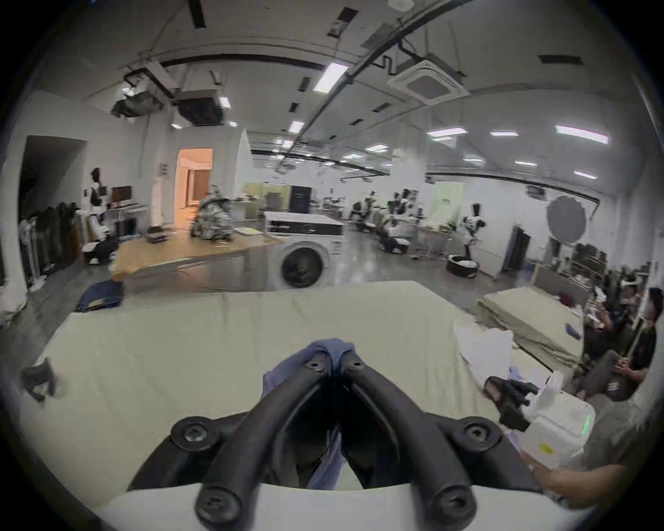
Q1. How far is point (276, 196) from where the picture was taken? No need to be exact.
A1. I'd say 501 centimetres.

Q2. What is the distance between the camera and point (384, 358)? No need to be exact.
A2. 59 centimetres, roughly.

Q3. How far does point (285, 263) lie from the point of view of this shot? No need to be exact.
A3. 147 centimetres.

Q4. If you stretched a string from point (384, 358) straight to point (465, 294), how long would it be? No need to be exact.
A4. I get 304 centimetres.

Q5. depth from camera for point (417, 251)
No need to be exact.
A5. It's 499 centimetres away.

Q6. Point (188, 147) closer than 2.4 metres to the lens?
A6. no

